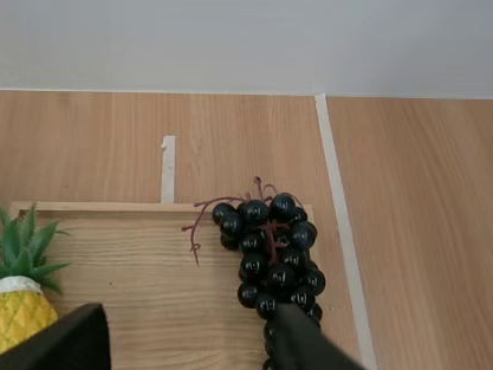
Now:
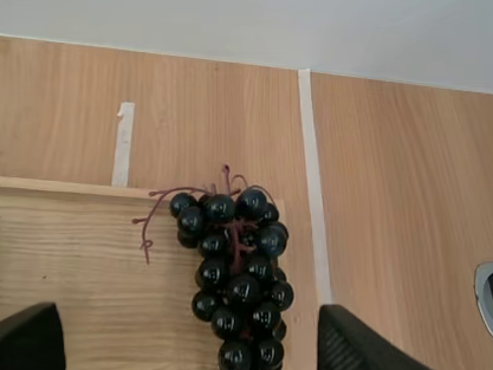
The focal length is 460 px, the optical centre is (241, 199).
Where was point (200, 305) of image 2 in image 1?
[244, 294]
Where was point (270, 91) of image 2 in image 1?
[291, 115]
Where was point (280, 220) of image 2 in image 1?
[309, 220]
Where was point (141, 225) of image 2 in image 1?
[189, 231]
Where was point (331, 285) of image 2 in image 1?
[361, 277]
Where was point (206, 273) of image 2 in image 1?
[247, 265]
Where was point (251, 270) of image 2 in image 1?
[286, 260]
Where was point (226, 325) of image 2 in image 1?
[268, 307]
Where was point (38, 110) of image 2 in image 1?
[95, 148]
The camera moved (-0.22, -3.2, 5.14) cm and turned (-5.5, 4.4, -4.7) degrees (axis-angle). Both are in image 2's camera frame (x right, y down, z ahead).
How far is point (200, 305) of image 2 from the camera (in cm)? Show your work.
Same point in image 1: (244, 294)
Lens distortion: small
With the camera's turn undone = (244, 294) rotated by (5.5, -4.4, 4.7) degrees = (203, 247)
Shift in y = 247 − 305 = -58 px
Pixels from centre = 247 − 199 = 48 px
Depth = (focal length × move down − pixels from centre × move ahead) / shift = (460 × (-3.2) − 48 × 5.14) / (-58) = (-1472 − 246.72) / (-58) = -1718.72 / (-58) = 29.6 cm
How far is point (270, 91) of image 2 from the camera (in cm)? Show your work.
Same point in image 1: (291, 115)
Lens distortion: small
With the camera's turn undone = (291, 115) rotated by (5.5, -4.4, 4.7) degrees = (265, 72)
Shift in y = 72 − 91 = -19 px
Pixels from centre = 72 − 199 = -127 px
Depth = (focal length × move down − pixels from centre × move ahead) / shift = (460 × (-3.2) − (-127) × 5.14) / (-19) = (-1472 − (-652.78)) / (-19) = -819.22 / (-19) = 43.1 cm
